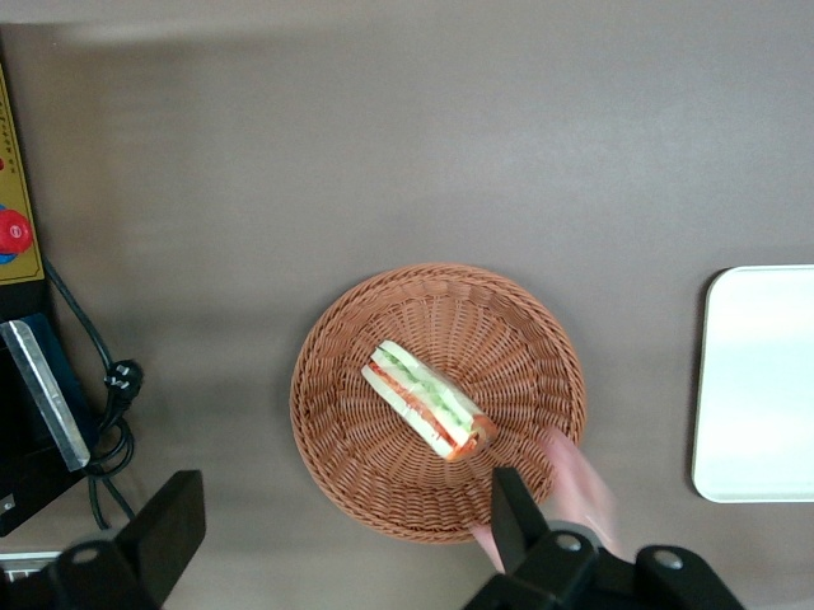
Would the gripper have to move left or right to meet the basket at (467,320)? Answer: From what I can see, right.
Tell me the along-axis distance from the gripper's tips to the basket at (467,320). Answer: Approx. 35.6 cm.
